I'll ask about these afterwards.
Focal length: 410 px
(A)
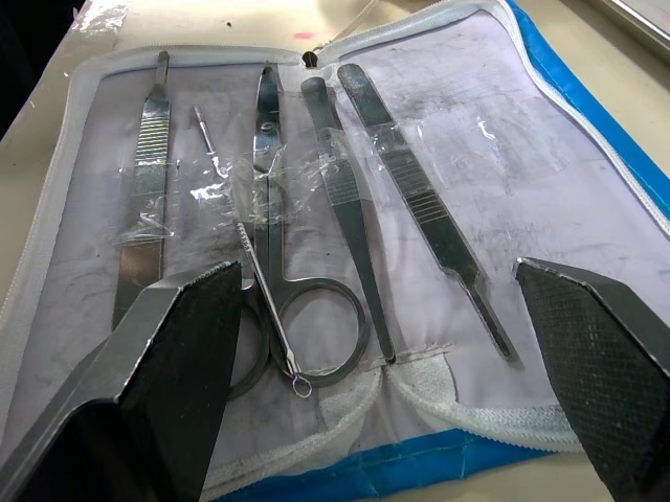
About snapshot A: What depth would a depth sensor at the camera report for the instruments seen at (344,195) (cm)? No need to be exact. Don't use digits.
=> Thirteen centimetres.
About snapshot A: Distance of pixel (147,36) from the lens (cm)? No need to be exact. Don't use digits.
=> Twenty-two centimetres.
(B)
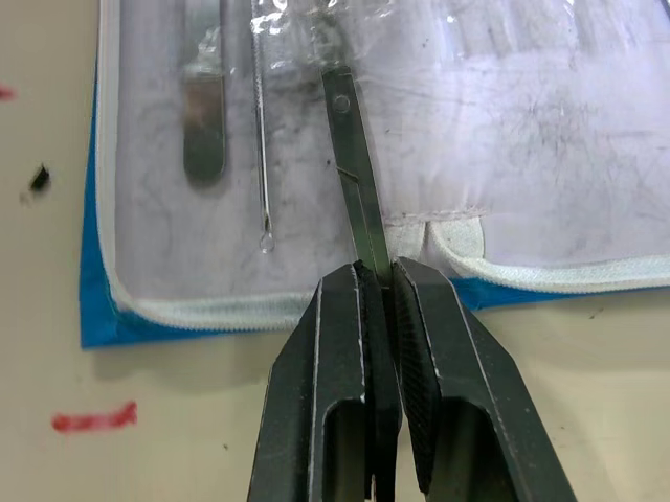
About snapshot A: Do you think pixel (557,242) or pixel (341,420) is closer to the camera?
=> Pixel (341,420).
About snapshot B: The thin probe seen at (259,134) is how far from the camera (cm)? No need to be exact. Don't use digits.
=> Eleven centimetres.
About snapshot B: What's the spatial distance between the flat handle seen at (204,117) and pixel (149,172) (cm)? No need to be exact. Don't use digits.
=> Two centimetres.
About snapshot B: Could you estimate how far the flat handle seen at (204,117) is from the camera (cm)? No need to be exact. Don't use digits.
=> Twelve centimetres.
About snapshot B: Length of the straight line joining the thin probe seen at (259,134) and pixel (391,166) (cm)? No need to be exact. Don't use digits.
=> Four centimetres.
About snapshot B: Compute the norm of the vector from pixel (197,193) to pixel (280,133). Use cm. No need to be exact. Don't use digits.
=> Three centimetres.
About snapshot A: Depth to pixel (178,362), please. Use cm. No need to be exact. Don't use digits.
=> Seven centimetres.
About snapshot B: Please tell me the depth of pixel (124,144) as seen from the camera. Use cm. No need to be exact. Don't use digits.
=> Twelve centimetres.
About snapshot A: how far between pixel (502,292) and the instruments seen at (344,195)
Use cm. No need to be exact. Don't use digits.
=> Five centimetres.
